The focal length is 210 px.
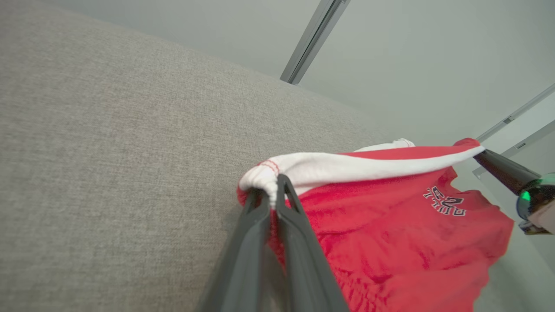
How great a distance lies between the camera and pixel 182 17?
0.451m

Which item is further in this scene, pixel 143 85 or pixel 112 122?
pixel 143 85

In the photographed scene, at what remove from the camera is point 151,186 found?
0.374ft

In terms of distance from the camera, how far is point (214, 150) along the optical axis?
0.150 meters

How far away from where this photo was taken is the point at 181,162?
0.432ft

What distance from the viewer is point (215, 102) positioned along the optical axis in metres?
0.190

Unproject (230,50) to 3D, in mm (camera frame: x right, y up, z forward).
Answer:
(-117, 287, 528)

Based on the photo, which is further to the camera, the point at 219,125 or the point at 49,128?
the point at 219,125

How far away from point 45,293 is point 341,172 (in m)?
0.140

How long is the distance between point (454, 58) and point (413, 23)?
0.226 meters

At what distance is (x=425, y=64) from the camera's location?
2.149 ft

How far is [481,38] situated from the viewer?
1.991ft

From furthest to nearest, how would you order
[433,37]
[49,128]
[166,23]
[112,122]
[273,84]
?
1. [433,37]
2. [166,23]
3. [273,84]
4. [112,122]
5. [49,128]

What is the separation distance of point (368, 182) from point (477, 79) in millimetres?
926

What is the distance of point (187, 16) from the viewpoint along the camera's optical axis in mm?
453

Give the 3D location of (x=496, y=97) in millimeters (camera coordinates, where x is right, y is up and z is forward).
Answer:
(879, 274, 808)

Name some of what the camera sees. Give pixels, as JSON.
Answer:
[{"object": "shorts", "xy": [390, 225]}]

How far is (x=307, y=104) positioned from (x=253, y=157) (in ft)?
0.501
